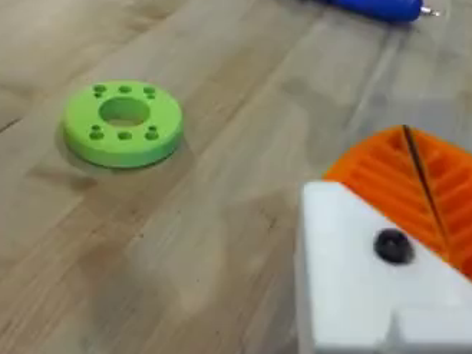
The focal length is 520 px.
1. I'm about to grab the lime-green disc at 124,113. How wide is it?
~3.3 inches
